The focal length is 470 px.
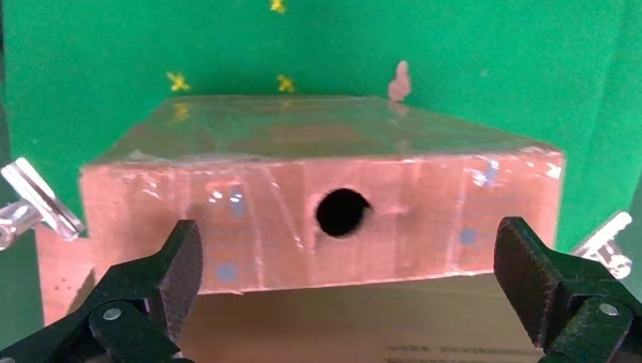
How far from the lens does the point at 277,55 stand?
0.384 metres

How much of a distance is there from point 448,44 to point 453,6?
0.096 feet

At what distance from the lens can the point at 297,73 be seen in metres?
0.389

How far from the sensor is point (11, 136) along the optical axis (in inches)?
14.60

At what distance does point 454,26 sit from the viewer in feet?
1.289

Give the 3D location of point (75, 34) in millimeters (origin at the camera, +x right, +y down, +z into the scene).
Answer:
(-188, -112, 362)

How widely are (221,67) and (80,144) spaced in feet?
0.426

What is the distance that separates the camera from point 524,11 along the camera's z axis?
39.7 centimetres

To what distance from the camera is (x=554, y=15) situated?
40.1cm

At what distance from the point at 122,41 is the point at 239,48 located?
0.295 feet

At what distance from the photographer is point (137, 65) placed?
373mm

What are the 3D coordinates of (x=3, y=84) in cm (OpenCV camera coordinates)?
(-24.7, -7.6, 36.5)

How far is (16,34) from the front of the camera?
0.356m

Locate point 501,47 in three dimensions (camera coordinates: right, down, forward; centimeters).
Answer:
(15.3, -11.4, 40.3)

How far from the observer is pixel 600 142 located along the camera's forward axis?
0.439 m

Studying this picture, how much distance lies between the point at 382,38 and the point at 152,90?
190mm

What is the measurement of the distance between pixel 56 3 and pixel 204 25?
109mm
